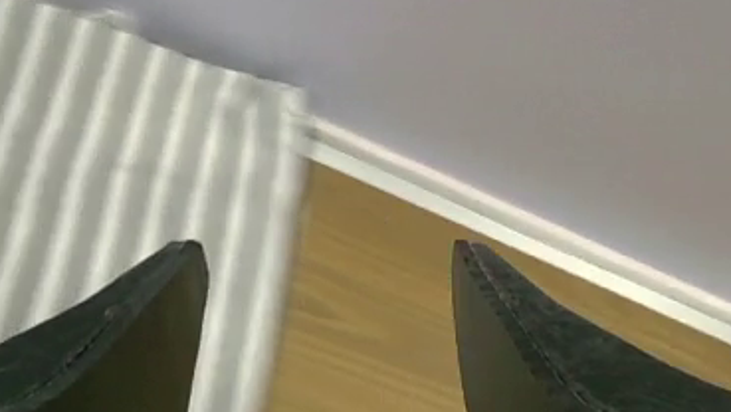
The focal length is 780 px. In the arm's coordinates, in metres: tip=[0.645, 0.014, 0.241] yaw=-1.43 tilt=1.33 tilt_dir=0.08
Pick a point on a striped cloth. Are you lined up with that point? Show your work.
Striped cloth: at (10, 149)
Going straight down, the gripper lands at: (222, 408)
Error right in the picture: about -0.103 m
Error up in the picture: about 0.107 m
Picture right, in the arm's axes = (cos(yaw), sin(yaw)) = (cos(-1.43), sin(-1.43)) = (0.140, -0.990)
Picture up, in the arm's axes = (-sin(yaw), cos(yaw)) = (0.990, 0.140)
Move = error right * picture right + error up * picture up = -0.103 * (0.140, -0.990) + 0.107 * (0.990, 0.140) = (0.092, 0.117) m
Target = tip + move = (0.645, 0.014) + (0.092, 0.117) = (0.737, 0.131) m
Distance to move = sqrt(0.092^2 + 0.117^2) = 0.149 m
Lined up (within 0.02 m)? 0.149 >= 0.02, so no
